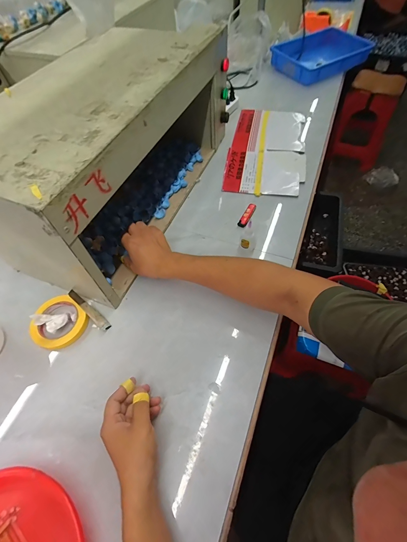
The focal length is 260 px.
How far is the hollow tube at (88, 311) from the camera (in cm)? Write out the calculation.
Edges: (70, 291), (108, 329)
Physical size ≈ 11.1 cm
Size in the image = √((108 − 70)² + (329 − 291)²) = 54 px
Distance = focal length × physical size / size in the image = 260 × 11.1 / 54 = 53.4 cm
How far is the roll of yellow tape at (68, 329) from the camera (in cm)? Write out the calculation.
Edges: (37, 345), (78, 304)
Physical size ≈ 11.5 cm
Size in the image = √((78 − 37)² + (345 − 304)²) = 58 px
Distance = focal length × physical size / size in the image = 260 × 11.5 / 58 = 51.6 cm
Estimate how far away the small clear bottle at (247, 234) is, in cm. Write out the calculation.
Edges: (250, 220), (246, 249)
Physical size ≈ 6.6 cm
Size in the image = √((250 − 246)² + (249 − 220)²) = 29 px
Distance = focal length × physical size / size in the image = 260 × 6.6 / 29 = 59.2 cm
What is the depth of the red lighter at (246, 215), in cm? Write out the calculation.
Edges: (254, 204), (240, 227)
Physical size ≈ 7.0 cm
Size in the image = √((254 − 240)² + (227 − 204)²) = 27 px
Distance = focal length × physical size / size in the image = 260 × 7.0 / 27 = 67.4 cm
